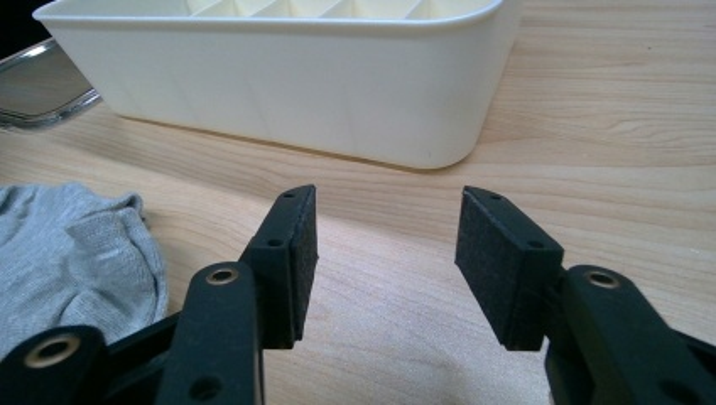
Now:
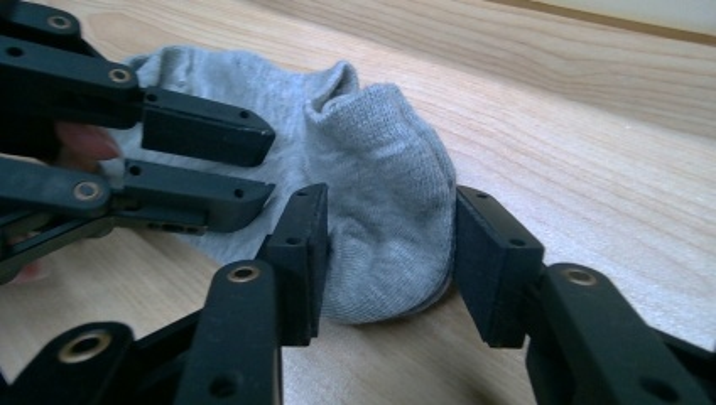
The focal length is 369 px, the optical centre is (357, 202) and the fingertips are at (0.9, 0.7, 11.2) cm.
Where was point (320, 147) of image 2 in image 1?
[70, 249]
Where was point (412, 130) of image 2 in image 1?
[127, 241]
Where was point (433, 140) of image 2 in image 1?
[145, 247]
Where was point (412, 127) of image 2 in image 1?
[128, 239]
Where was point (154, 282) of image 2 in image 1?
out of view
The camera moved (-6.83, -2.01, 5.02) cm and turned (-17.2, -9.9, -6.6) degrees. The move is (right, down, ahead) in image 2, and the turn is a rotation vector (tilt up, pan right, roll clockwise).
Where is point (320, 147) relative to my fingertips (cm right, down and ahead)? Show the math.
In image 1: (70, 249)
Lens distortion: small
Without the rotation = (70, 249) rotated by (17.2, 9.9, 6.6) degrees = (160, 111)
Shift in x = 160 - 320 = -160 px
Pixels from centre = 160 - 357 = -197 px
Depth = (focal length * move right - pixels from centre * move ahead) / shift = (369 * (-6.83) - (-197) * 5.02) / (-160) = (-2520.27 - (-988.94)) / (-160) = -1531.33 / (-160) = 9.6 cm
Right of the camera = (x - centre x) * depth / focal length = (320 - 357) * 9.6 / 369 = -1.0 cm
Down from the camera = (y - centre y) * depth / focal length = (147 - 202) * 9.6 / 369 = -1.4 cm
From the fingertips = (right, down, depth) - fingertips = (-1.0, -1.4, 9.6) - (0.9, 0.7, 11.2) = (-1.9, -2.1, -1.6) cm
Is that point where the fingertips would close? no
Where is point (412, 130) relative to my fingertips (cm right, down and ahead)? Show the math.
In image 1: (127, 241)
Lens distortion: small
Without the rotation = (127, 241) rotated by (17.2, 9.9, 6.6) degrees = (207, 109)
Shift in x = 207 - 412 = -205 px
Pixels from centre = 207 - 357 = -150 px
Depth = (focal length * move right - pixels from centre * move ahead) / shift = (369 * (-6.83) - (-150) * 5.02) / (-205) = (-2520.27 - (-753)) / (-205) = -1767.27 / (-205) = 8.6 cm
Right of the camera = (x - centre x) * depth / focal length = (412 - 357) * 8.6 / 369 = 1.3 cm
Down from the camera = (y - centre y) * depth / focal length = (130 - 202) * 8.6 / 369 = -1.7 cm
From the fingertips = (right, down, depth) - fingertips = (1.3, -1.7, 8.6) - (0.9, 0.7, 11.2) = (0.4, -2.4, -2.6) cm
Is that point where the fingertips would close? no
